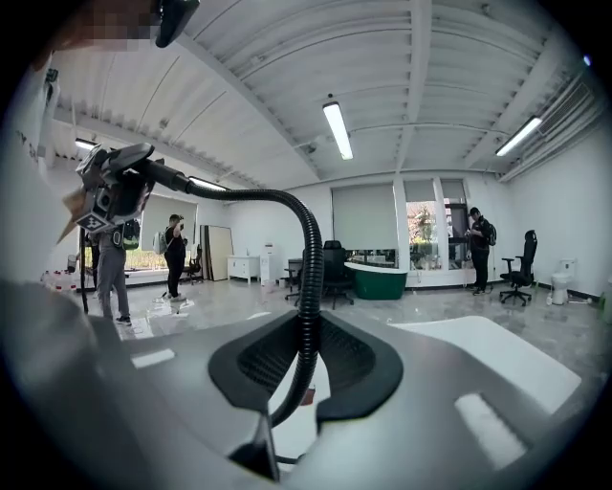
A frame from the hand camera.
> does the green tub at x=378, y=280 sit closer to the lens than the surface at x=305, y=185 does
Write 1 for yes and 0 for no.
1
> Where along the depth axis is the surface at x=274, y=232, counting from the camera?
Roughly 4.06 meters.
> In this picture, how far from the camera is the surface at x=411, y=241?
Roughly 2.89 meters.
